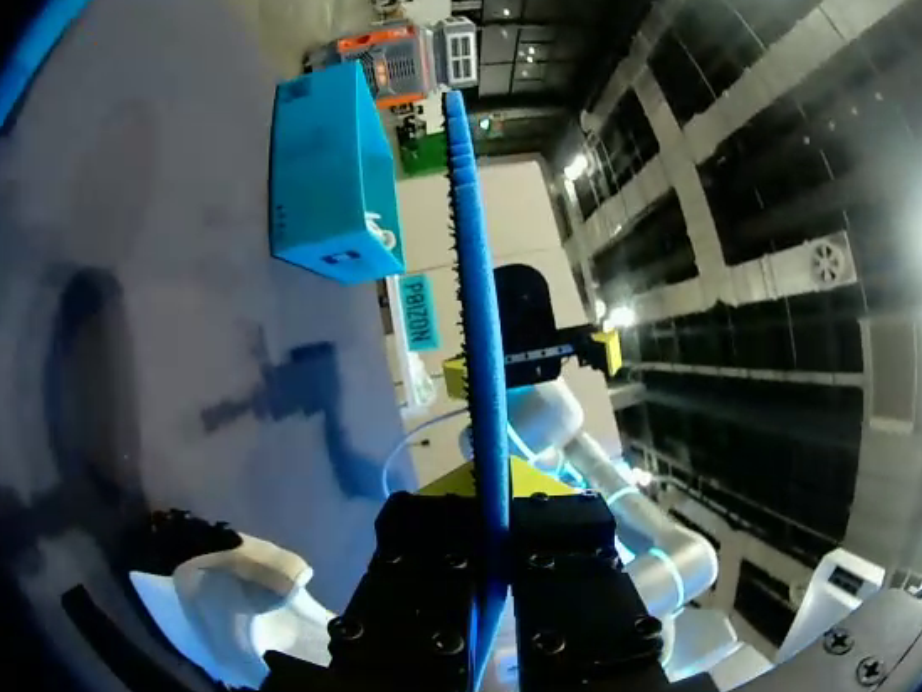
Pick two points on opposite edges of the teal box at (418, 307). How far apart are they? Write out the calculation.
Physical size: about 40.1 cm
Endpoints: (414, 276), (424, 350)
Apparent size = sqrt((424 - 414)^2 + (350 - 276)^2) = 75 px
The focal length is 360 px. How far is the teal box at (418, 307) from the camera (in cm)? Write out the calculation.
Distance from the camera = focal length * physical size / apparent size = 360 * 40.1 / 75 = 192.5 cm
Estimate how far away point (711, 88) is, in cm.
369.5
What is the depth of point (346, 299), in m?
0.72
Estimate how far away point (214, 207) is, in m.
0.26
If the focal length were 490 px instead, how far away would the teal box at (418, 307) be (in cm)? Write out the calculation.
Distance from the camera = focal length * physical size / apparent size = 490 * 40.1 / 75 = 262.0 cm
